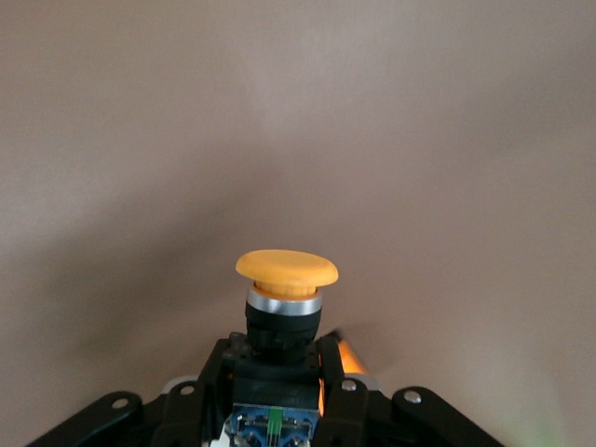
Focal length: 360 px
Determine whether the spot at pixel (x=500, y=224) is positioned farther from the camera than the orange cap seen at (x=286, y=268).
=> Yep
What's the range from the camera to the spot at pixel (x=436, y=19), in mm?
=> 370 mm
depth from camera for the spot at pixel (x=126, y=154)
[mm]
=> 388 mm
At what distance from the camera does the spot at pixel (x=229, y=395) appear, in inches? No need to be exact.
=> 6 in
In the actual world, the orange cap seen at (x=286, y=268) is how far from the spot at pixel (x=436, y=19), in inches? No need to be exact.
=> 14 in
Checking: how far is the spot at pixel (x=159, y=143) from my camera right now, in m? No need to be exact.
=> 0.39 m
